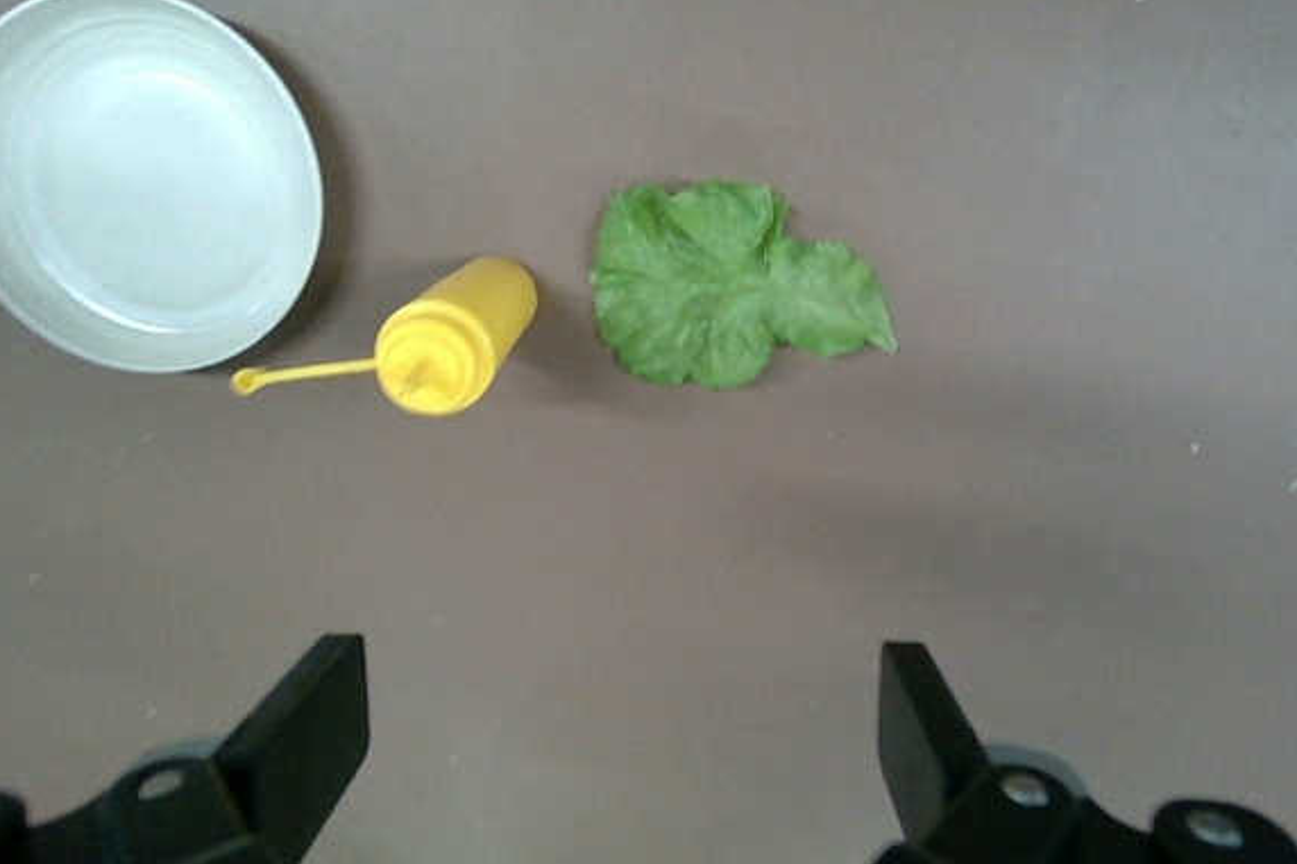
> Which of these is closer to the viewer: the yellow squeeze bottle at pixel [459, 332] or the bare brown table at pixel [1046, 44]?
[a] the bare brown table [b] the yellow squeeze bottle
[b] the yellow squeeze bottle
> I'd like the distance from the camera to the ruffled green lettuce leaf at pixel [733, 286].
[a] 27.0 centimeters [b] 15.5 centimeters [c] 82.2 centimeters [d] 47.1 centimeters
[d] 47.1 centimeters
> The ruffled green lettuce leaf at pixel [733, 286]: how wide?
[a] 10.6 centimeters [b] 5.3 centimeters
[a] 10.6 centimeters
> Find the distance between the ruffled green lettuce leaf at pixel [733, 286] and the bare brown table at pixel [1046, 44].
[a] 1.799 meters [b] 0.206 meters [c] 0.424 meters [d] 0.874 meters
[b] 0.206 meters
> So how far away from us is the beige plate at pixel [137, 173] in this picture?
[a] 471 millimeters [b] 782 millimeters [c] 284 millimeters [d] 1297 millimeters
[a] 471 millimeters
